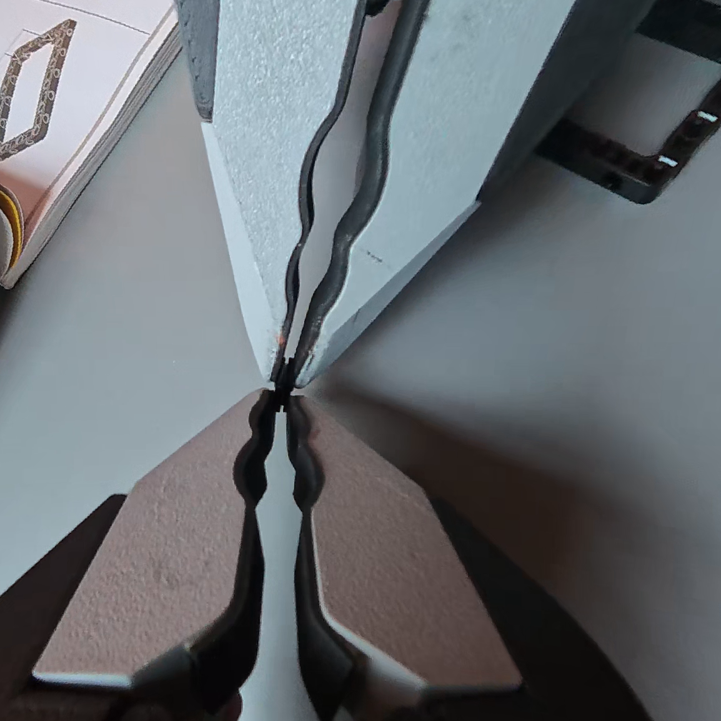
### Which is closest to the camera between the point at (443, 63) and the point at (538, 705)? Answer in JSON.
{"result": "point at (538, 705)"}

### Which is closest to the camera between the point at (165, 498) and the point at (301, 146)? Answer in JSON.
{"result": "point at (165, 498)"}

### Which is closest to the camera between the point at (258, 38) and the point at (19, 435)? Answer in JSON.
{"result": "point at (258, 38)"}

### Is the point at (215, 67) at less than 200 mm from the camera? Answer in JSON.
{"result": true}

